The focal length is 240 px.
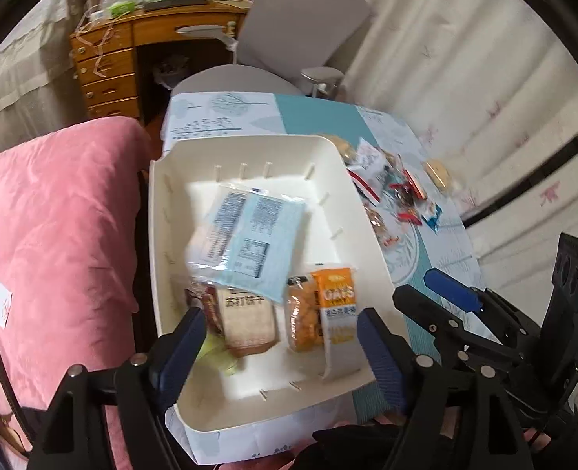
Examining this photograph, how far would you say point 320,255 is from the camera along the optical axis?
0.341 m

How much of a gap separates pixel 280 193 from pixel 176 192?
15.6 centimetres

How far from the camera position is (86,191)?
39.6 cm

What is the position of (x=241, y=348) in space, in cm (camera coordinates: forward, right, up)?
(24.9, -5.3, -12.8)

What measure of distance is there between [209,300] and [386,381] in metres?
0.229

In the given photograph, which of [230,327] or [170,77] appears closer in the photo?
[230,327]

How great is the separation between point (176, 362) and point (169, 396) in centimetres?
1.4

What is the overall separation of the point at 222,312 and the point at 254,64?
1.053 meters

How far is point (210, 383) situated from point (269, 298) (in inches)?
4.90

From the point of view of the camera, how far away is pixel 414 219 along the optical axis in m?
0.427

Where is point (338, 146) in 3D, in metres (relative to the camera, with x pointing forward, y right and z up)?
(0.416, 0.092, 0.163)

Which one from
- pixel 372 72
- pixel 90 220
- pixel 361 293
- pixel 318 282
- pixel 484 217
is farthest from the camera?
pixel 372 72

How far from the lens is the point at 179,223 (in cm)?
30.3

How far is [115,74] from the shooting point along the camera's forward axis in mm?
762

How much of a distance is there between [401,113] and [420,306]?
72.6 cm

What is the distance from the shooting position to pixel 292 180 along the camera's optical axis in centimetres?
38.5

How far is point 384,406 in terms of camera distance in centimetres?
26.5

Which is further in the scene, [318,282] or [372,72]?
[372,72]

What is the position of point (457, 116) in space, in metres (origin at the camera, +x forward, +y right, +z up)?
(0.459, 0.439, 0.313)

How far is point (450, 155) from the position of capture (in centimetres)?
51.1

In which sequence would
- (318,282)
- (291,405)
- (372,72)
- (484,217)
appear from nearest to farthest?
(291,405), (318,282), (484,217), (372,72)

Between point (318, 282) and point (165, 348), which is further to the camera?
point (318, 282)

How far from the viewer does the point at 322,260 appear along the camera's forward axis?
1.108 ft
